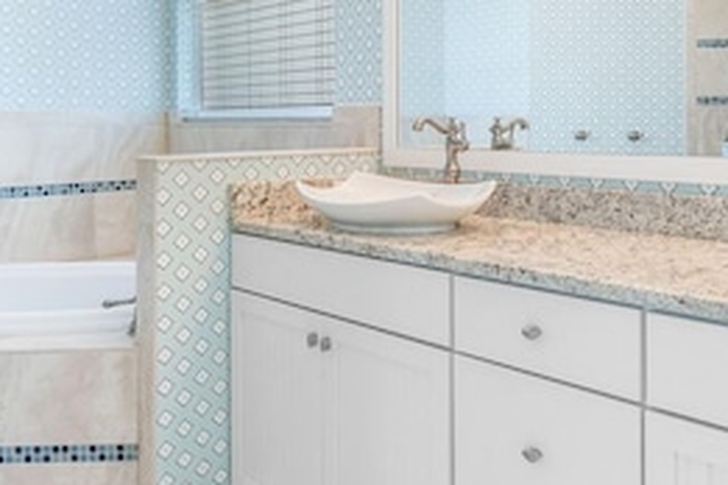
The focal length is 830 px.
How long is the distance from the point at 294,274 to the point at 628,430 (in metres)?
0.91

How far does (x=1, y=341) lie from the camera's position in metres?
2.31

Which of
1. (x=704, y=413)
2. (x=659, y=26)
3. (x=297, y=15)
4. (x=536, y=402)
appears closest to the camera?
(x=704, y=413)

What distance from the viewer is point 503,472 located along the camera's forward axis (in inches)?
57.2

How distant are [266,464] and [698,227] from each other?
1154 millimetres

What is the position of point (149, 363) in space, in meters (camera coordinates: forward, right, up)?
(2.16, -0.49, -0.27)

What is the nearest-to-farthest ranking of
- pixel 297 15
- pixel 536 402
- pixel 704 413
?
pixel 704 413, pixel 536 402, pixel 297 15

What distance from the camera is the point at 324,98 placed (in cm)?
285

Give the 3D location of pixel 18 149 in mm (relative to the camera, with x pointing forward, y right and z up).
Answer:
(3233, -1221, 362)

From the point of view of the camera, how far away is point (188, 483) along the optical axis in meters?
2.24

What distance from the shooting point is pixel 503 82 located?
2.05 meters

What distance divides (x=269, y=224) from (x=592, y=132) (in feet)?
2.58

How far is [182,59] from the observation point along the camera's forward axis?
3.55 m

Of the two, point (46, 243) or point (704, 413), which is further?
point (46, 243)

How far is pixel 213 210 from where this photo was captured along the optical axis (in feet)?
7.02

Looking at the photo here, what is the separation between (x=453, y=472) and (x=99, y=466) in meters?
1.08

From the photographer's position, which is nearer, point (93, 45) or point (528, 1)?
point (528, 1)

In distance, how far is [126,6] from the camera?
11.3 ft

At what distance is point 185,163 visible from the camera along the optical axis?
209 cm

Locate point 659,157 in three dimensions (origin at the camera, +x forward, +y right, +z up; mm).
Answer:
(1703, 638, 182)

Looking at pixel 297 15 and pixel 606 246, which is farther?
pixel 297 15

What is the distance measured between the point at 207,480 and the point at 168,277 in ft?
1.76

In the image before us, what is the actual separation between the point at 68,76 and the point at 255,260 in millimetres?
1664
